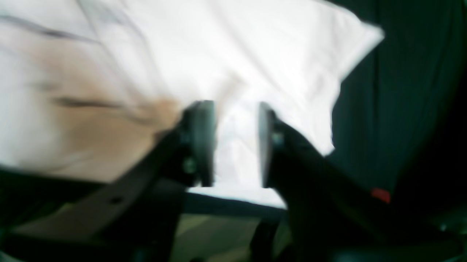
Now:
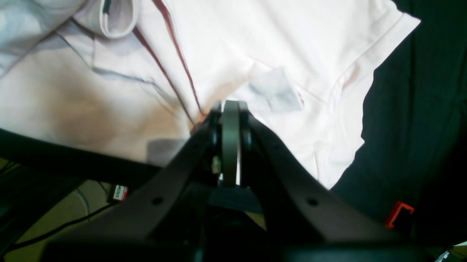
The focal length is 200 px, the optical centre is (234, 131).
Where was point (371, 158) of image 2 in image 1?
[343, 161]
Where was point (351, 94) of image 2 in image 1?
[319, 104]
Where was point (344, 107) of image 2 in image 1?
[313, 117]
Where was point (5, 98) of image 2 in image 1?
out of view
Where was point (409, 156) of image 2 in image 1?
[379, 157]
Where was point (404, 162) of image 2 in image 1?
[374, 162]
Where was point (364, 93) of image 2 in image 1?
[331, 103]
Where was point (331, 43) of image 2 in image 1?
[296, 59]
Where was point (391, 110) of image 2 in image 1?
[359, 116]
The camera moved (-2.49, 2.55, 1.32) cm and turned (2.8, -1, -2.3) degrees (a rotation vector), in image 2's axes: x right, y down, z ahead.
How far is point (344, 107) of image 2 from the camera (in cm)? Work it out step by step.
Match in image 1: (313, 117)
Lens distortion: small
With the camera's turn undone = (313, 117) rotated by (-2.8, 1, 2.3) degrees = (317, 130)
Disparity in x = 317 - 344 = -27 px
Pixels from centre = 317 - 234 = 83 px
Depth = (focal length * move right - pixels from centre * move ahead) / disparity = (200 * (-2.49) - 83 * 1.32) / (-27) = (-498 - 109.56) / (-27) = -607.56 / (-27) = 22.5 cm
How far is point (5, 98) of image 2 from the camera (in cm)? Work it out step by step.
Match in image 1: out of view, so can't triangulate
Estimated depth: about 16.8 cm
